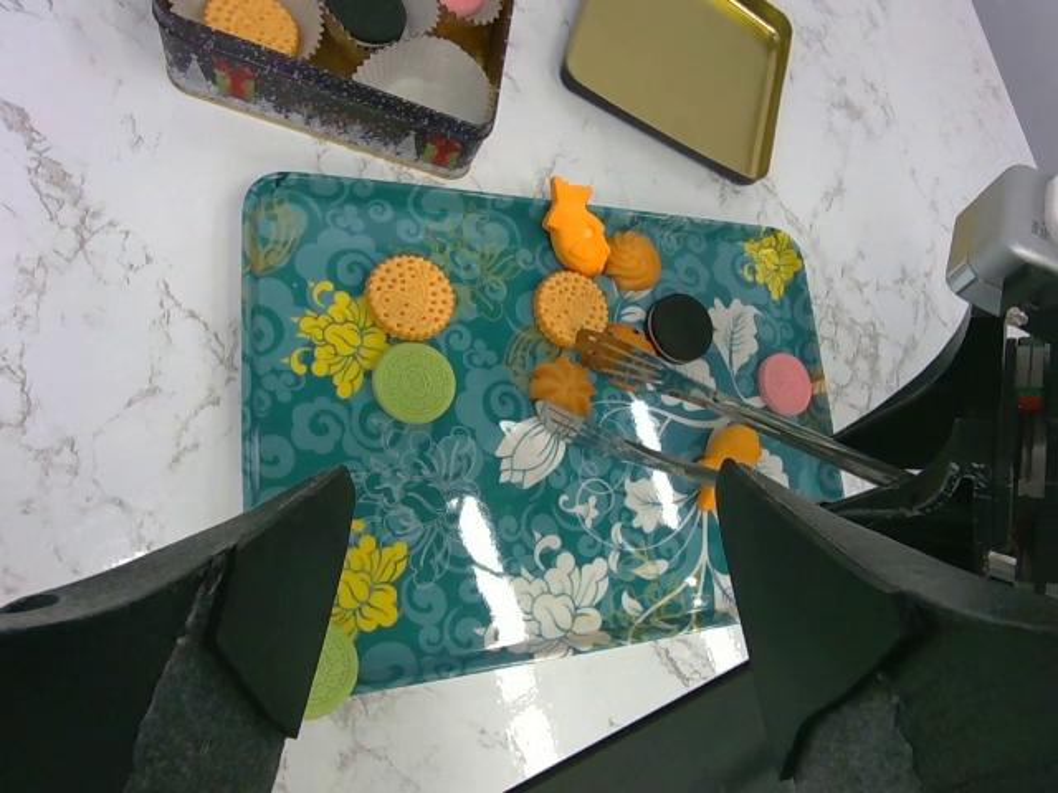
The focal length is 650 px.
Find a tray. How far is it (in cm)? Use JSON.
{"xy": [480, 603], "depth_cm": 34.5}
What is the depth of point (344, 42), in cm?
36.0
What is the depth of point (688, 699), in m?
0.386
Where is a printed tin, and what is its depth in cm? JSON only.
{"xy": [314, 99], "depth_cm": 33.6}
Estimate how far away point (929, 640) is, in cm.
6.6
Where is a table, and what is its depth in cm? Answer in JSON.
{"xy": [100, 248], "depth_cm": 31.2}
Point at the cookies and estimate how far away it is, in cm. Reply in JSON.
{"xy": [410, 296], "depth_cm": 35.2}
